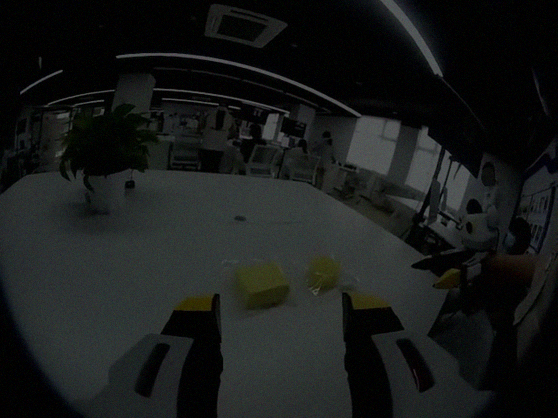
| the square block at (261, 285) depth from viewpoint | 0.3 m. |
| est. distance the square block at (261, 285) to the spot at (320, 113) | 7.6 m. |
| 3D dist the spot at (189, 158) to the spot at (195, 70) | 3.3 m. |
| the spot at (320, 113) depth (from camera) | 6.6 m. |
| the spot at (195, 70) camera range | 3.6 m. |
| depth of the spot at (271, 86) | 4.9 m. |
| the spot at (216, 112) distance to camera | 2.4 m. |
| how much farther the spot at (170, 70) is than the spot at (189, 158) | 0.6 m. |
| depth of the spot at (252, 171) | 2.8 m. |
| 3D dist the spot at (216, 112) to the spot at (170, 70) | 3.4 m. |
